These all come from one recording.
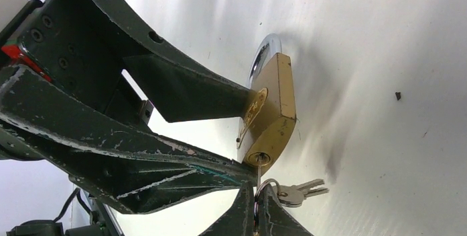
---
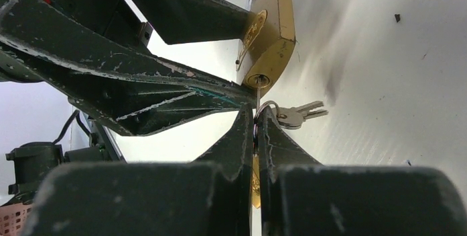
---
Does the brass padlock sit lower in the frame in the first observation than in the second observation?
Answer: Yes
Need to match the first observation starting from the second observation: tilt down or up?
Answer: Up
